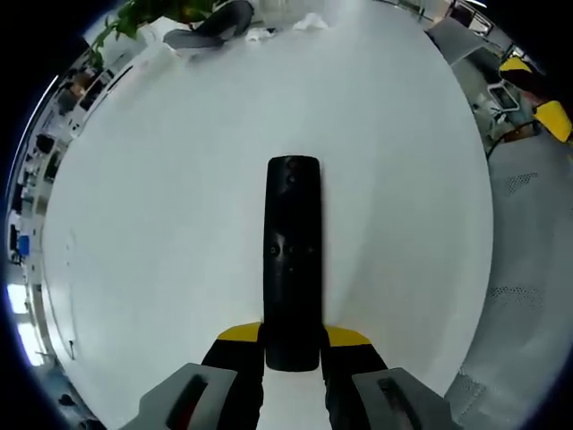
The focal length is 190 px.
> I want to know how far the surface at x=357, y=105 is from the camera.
Approximately 15.4 centimetres
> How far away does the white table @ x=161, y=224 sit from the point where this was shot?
Approximately 14.2 centimetres
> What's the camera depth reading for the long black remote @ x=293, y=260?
Approximately 10.9 centimetres
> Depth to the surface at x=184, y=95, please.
Approximately 17.0 centimetres
